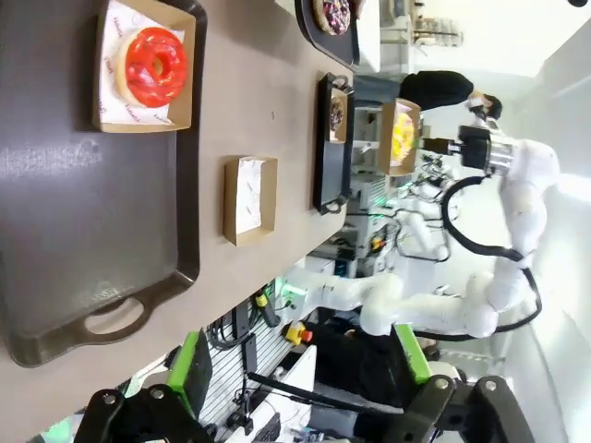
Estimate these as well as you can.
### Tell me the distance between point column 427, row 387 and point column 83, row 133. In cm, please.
34.6 cm

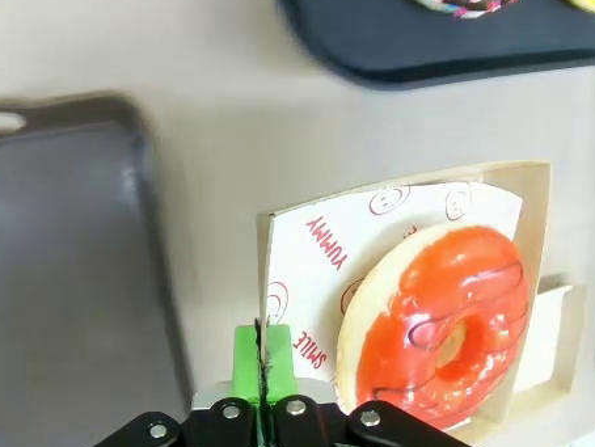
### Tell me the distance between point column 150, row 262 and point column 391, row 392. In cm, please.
25.4 cm

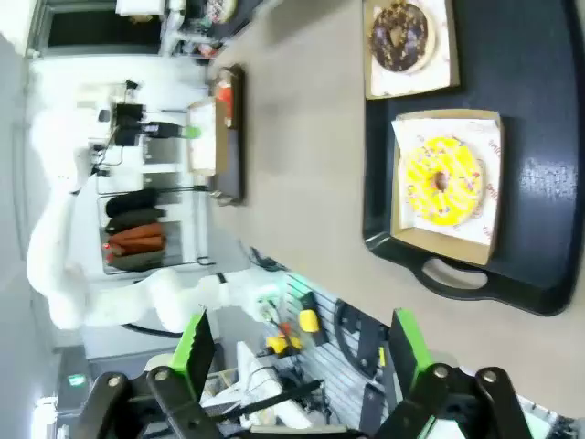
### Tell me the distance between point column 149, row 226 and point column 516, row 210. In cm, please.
429.6 cm

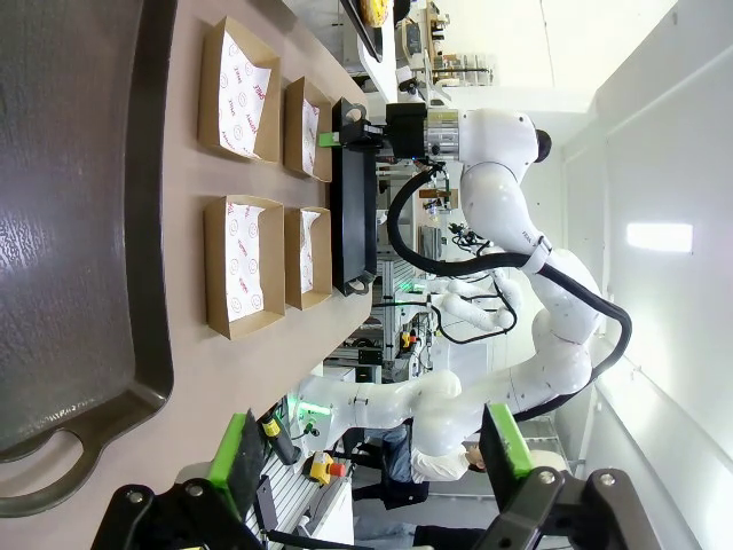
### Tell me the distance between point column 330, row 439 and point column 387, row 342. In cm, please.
151.5 cm

